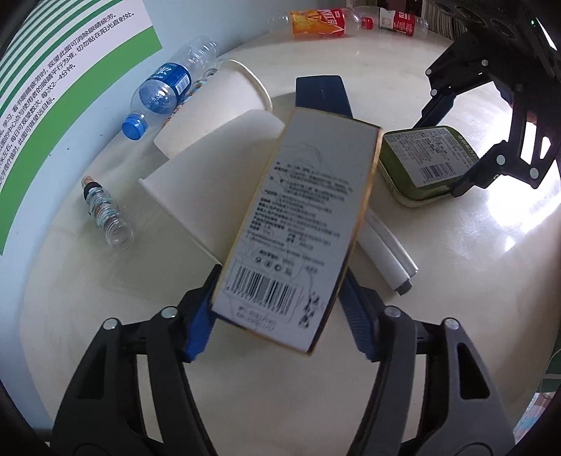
Length of the straight line joining the white carton at (301,224) and the point at (269,40) (millimeters)? 417
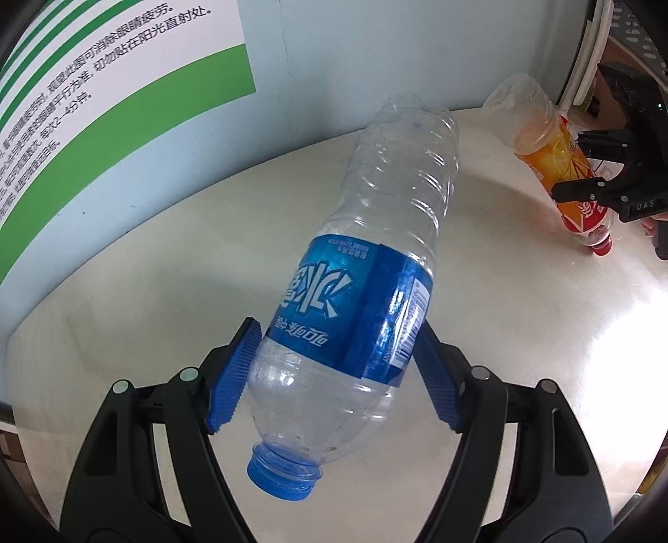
Length of the straight line joining the point at (551,295) and the point at (539,377) (millimeters)? 82
